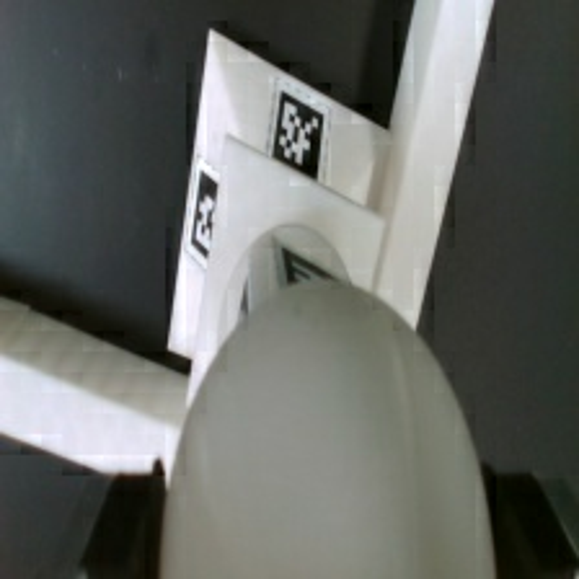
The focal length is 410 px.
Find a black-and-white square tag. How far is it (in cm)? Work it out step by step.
Location: (298, 140)
Endpoints: (272, 127), (323, 133)
Size in the image = √((323 − 272)² + (133 − 127)²) = 51 px
Physical size ≈ 2.2 cm
Distance from the camera = focal length × physical size / size in the image = 410 × 2.2 / 51 = 17.7 cm
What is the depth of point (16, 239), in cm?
18.9
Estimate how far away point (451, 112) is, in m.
0.16
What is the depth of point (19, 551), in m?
0.22
